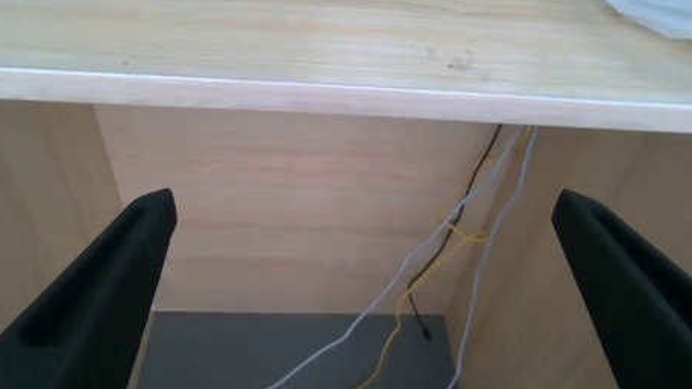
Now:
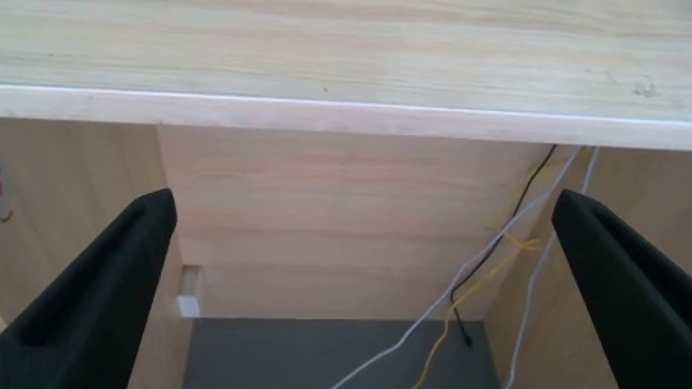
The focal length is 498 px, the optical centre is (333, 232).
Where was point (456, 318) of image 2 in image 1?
[413, 312]
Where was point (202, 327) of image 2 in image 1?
[157, 321]
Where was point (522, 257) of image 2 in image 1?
[473, 250]
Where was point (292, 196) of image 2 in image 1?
[237, 188]
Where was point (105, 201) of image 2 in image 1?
[25, 189]
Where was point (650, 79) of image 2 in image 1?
[473, 55]
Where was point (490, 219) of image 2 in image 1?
[438, 211]
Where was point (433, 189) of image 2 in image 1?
[377, 181]
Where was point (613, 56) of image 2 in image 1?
[447, 34]
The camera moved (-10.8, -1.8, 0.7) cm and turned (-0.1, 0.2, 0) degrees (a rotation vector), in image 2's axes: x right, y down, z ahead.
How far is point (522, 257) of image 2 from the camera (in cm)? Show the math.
Match in image 1: (473, 250)
Lens distortion: small
With the camera's turn undone = (473, 250) rotated by (0.1, -0.2, 0) degrees = (471, 249)
Parallax in x = 471 − 522 = -51 px
Pixels from centre = 471 − 333 = 138 px
Depth = (focal length × move right − pixels from centre × move ahead) ÷ parallax = (498 × (-10.8) − 138 × 0.7) ÷ (-51) = (-5378.4 − 96.6) ÷ (-51) = -5475 ÷ (-51) = 107.4 cm
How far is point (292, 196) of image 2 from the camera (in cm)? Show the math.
Match in image 1: (237, 188)
Lens distortion: small
With the camera's turn undone = (237, 188) rotated by (0.1, -0.2, 0) degrees = (235, 187)
Parallax in x = 235 − 292 = -57 px
Pixels from centre = 235 − 333 = -98 px
Depth = (focal length × move right − pixels from centre × move ahead) ÷ parallax = (498 × (-10.8) − (-98) × 0.7) ÷ (-57) = (-5378.4 − (-68.6)) ÷ (-57) = -5309.8 ÷ (-57) = 93.2 cm
